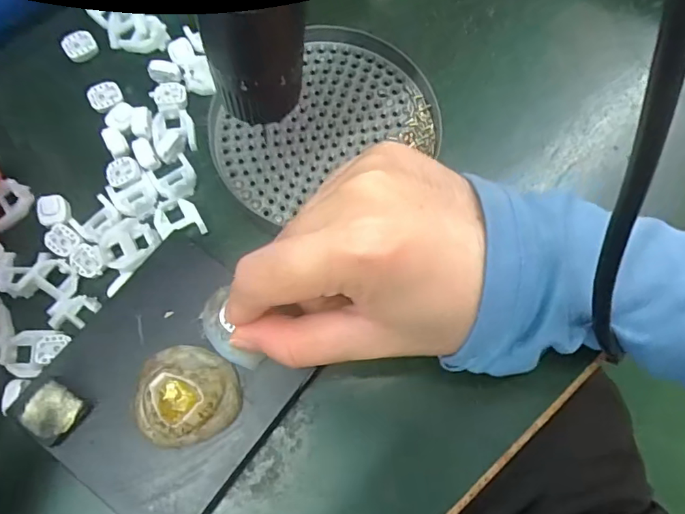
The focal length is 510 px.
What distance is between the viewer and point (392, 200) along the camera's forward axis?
166 mm

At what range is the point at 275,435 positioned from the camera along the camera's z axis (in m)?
0.236

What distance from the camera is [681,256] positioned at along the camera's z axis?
0.197 meters

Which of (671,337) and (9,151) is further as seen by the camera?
(9,151)

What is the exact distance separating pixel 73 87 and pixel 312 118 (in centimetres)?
13.0

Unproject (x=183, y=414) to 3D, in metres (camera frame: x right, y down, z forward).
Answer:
(-0.065, 0.064, 0.208)

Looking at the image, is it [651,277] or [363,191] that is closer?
[363,191]

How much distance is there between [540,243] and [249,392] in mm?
133

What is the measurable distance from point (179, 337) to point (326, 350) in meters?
0.074

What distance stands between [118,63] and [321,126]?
0.123 metres

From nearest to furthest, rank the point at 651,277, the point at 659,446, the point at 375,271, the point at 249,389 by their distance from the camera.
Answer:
1. the point at 375,271
2. the point at 651,277
3. the point at 249,389
4. the point at 659,446

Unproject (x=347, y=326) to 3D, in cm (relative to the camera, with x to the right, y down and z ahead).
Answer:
(0.2, 2.6, 19.1)

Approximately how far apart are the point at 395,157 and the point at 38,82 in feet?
0.687

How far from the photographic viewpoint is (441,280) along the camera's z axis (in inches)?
6.58

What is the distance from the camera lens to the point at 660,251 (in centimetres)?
19.5

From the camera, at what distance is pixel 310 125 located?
0.879 feet

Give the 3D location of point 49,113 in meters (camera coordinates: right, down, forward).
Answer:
(-0.158, -0.077, 0.276)

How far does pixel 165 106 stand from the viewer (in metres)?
0.270

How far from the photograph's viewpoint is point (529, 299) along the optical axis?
181 mm

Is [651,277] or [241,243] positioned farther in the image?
[241,243]

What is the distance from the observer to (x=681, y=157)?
13.12 inches

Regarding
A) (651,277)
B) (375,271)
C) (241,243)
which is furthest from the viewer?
(241,243)
